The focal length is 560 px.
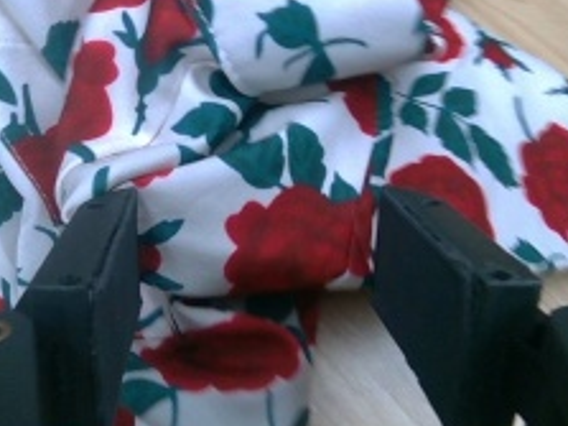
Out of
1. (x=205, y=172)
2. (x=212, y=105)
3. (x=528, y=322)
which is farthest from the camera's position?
(x=212, y=105)

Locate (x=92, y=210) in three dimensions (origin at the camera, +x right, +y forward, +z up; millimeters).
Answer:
(-32, 91, 0)

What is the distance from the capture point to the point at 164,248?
10.5 centimetres

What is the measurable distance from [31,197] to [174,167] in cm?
3.4

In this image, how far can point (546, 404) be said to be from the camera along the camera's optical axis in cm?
7.3

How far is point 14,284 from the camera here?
0.348 ft

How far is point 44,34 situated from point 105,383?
9.8cm

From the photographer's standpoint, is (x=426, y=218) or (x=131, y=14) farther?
(x=131, y=14)

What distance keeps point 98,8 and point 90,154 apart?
5.2 centimetres

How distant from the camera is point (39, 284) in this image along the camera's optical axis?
0.221ft

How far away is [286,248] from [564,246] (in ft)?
0.33

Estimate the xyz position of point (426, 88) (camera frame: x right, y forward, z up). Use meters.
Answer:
(0.044, 0.178, 0.039)

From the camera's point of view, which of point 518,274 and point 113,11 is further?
point 113,11

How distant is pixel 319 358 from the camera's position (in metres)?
0.16

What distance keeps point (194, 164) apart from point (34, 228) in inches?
1.59

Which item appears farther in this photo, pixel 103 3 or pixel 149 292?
pixel 103 3

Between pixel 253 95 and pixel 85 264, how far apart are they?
7.0 centimetres

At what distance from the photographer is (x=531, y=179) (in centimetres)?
18.4

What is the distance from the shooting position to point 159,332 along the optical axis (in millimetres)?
118

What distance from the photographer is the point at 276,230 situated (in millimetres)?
129

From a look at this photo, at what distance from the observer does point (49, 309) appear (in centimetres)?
6.7

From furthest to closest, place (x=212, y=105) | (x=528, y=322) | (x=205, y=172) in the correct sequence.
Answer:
(x=212, y=105) > (x=205, y=172) > (x=528, y=322)

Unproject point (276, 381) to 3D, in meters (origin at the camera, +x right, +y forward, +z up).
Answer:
(-0.002, 0.118, -0.035)
